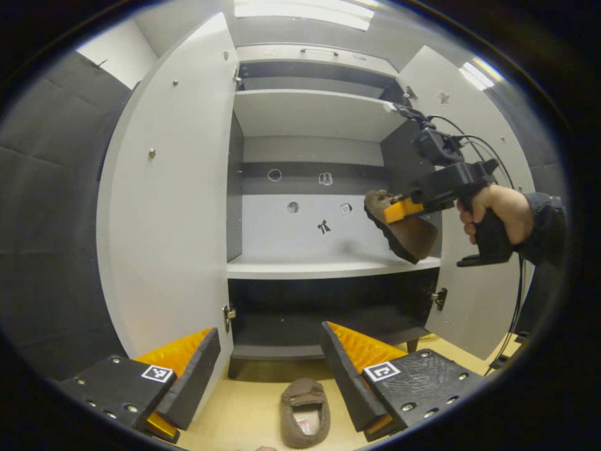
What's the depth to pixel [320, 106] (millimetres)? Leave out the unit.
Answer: 466
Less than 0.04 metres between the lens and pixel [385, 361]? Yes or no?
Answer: no
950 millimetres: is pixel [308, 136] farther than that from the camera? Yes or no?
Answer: no
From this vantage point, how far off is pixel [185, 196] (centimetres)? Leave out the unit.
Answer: 18.6
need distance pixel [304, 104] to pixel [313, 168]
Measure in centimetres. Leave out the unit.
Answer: 23.5
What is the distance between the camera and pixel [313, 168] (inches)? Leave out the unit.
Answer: 24.5
